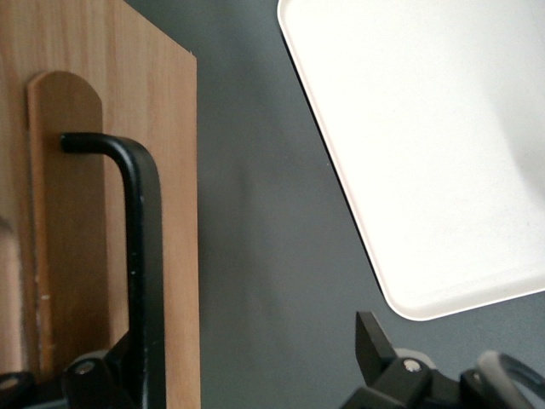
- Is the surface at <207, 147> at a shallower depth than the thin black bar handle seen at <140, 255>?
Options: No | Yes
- No
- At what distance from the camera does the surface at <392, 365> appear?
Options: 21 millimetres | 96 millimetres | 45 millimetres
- 96 millimetres
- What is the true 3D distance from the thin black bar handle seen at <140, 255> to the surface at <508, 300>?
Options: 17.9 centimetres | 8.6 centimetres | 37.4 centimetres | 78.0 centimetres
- 37.4 centimetres
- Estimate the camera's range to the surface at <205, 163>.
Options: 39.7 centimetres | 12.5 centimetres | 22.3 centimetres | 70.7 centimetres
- 39.7 centimetres
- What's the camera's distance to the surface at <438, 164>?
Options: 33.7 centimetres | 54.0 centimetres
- 33.7 centimetres
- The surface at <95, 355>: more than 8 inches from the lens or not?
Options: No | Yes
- No
